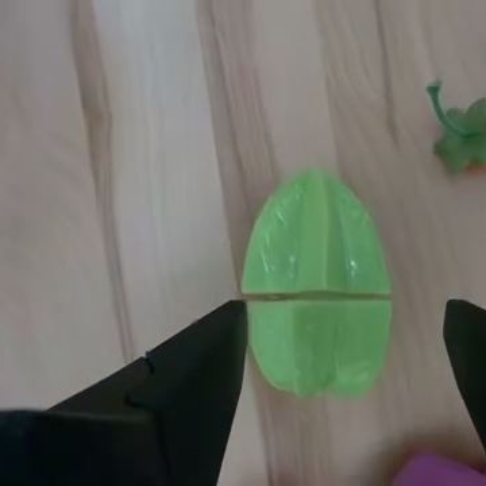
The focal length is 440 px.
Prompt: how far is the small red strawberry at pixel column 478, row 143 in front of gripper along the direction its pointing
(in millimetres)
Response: 69 millimetres

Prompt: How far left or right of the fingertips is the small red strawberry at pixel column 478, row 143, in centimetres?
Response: right: 5.2 centimetres

